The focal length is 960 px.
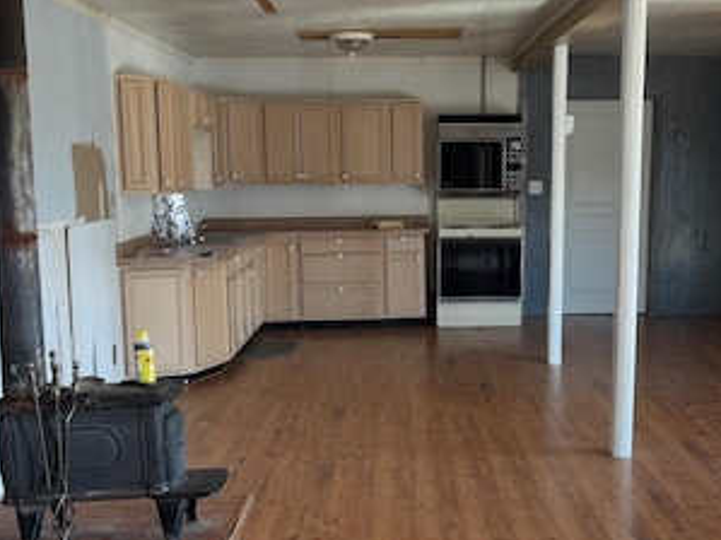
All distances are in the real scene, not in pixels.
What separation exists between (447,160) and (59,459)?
5.45 metres

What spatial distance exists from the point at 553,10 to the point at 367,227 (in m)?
3.27

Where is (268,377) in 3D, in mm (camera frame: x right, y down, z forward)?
(-630, 754, 6699)

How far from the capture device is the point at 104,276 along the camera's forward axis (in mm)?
6016

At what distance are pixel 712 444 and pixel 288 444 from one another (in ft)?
7.36

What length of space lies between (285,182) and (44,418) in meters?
5.39

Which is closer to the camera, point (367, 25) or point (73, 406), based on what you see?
point (73, 406)

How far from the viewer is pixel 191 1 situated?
5772 millimetres

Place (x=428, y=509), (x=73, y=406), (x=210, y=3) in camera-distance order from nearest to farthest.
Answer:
(x=73, y=406) < (x=428, y=509) < (x=210, y=3)

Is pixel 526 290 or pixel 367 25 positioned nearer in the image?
pixel 367 25

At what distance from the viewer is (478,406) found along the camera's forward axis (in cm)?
572

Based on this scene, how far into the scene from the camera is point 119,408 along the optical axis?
134 inches

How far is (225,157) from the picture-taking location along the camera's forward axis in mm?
8533

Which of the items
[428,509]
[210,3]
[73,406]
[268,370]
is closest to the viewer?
[73,406]

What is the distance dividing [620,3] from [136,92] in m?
3.25

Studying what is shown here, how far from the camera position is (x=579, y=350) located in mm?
7316

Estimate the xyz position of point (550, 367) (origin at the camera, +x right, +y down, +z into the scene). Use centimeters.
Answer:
(136, 70, 671)

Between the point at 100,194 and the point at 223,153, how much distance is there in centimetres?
264

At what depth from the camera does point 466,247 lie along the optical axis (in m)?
8.19

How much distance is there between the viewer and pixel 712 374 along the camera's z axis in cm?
648

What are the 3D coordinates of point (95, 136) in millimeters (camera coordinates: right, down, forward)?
(-1571, -790, 5918)

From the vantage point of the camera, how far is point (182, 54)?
332 inches

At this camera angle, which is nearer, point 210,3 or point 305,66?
point 210,3
